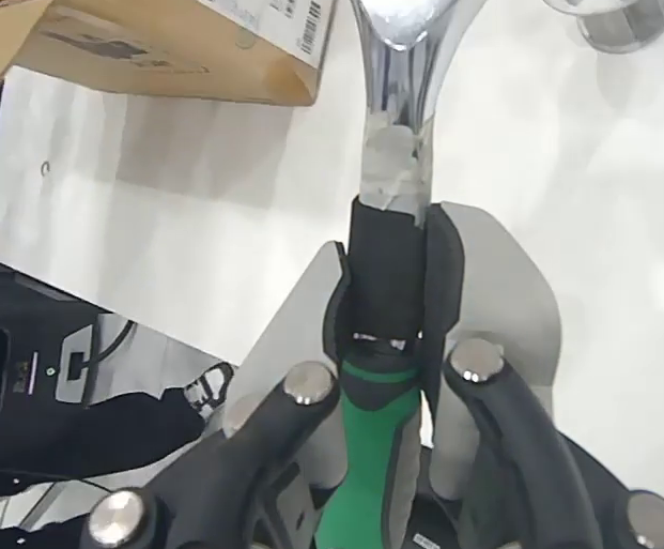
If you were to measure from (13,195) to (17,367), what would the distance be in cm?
97.2

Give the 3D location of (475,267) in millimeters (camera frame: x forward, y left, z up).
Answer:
(101, -28, 0)

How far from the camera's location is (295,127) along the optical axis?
0.360 metres

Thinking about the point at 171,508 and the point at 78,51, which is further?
the point at 78,51

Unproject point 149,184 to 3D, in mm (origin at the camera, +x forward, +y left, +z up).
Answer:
(478, 162, 76)

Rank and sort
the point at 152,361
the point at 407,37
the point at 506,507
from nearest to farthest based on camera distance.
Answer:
the point at 506,507 < the point at 407,37 < the point at 152,361

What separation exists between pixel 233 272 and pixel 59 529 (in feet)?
2.761

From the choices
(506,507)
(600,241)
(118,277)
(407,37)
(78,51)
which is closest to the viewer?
(506,507)

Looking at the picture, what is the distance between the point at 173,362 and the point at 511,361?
152.3 centimetres

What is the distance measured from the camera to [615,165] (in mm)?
218

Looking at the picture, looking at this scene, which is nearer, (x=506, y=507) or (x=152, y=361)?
(x=506, y=507)

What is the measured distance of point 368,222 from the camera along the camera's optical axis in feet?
0.372

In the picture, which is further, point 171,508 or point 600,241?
point 600,241

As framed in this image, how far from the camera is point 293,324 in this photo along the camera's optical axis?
10.4 centimetres

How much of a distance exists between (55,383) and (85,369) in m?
0.103

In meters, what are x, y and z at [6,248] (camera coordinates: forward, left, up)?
(0.682, 0.396, 0.029)

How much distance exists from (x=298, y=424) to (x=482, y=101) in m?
0.230

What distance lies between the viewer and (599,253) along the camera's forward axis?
22.4 cm

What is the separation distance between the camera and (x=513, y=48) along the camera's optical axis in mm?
251

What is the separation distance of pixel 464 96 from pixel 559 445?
0.235 m

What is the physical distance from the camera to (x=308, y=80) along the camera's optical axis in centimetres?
33.4

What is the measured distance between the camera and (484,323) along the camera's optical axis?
93 millimetres

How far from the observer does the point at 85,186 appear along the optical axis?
0.551 metres
